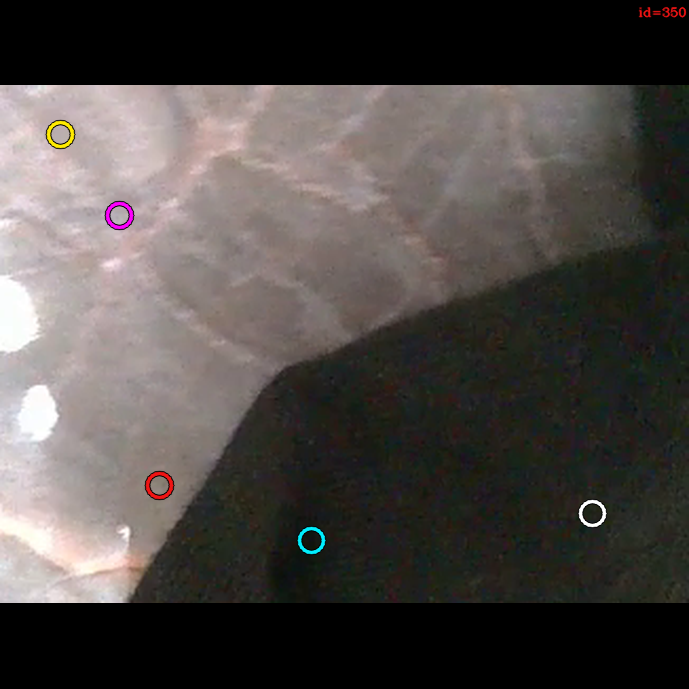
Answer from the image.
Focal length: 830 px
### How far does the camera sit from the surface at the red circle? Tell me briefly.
Around 84 mm.

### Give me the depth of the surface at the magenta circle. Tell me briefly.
Its depth is about 74 mm.

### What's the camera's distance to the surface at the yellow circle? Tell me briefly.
71 mm or so.

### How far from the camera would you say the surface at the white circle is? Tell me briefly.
Somewhere near 85 mm.

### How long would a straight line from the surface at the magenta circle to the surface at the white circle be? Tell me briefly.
About 55 mm, straight-line.

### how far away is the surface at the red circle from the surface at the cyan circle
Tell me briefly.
About 17 mm apart.

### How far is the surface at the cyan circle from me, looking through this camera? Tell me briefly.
The depth is 83 mm.

